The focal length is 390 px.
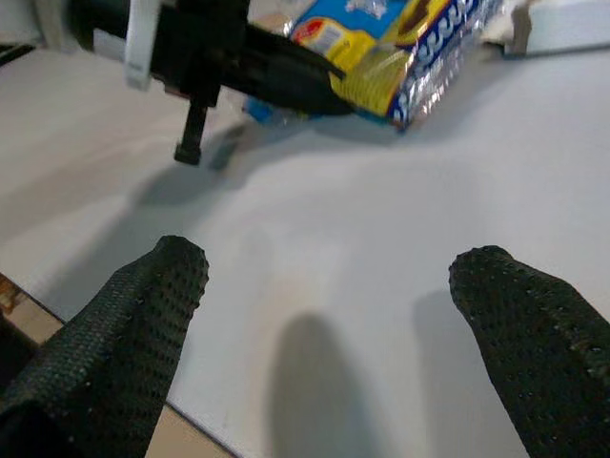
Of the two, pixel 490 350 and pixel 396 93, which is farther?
pixel 396 93

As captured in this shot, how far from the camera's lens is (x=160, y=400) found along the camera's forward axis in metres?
0.07

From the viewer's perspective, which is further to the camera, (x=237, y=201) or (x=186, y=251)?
(x=237, y=201)

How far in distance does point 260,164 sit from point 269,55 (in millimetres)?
51

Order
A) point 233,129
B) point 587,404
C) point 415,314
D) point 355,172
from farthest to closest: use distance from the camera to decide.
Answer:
1. point 233,129
2. point 355,172
3. point 415,314
4. point 587,404

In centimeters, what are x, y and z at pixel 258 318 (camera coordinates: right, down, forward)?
(-1.6, 3.0, 12.9)

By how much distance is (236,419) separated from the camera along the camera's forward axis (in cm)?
10.9

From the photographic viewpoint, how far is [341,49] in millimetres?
228

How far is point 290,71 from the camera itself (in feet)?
0.61

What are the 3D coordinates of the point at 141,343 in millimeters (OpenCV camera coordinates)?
(-28, 20, 65)

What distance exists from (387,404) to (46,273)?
16.8cm

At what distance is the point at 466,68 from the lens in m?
0.19

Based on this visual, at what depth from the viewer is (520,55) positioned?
0.18m

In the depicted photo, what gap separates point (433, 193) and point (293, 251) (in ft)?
0.18

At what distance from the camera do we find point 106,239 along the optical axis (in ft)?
0.61

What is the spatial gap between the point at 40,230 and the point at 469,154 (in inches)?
8.76

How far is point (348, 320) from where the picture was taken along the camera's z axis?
11.9cm

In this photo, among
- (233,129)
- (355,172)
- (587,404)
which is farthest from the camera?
(233,129)

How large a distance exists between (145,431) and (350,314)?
67mm

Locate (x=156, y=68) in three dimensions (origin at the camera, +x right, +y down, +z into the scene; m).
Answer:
(-0.063, -0.068, 0.162)

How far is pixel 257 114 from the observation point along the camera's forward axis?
8.32 inches

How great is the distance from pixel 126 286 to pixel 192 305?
0.079ft

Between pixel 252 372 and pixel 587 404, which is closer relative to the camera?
pixel 587 404
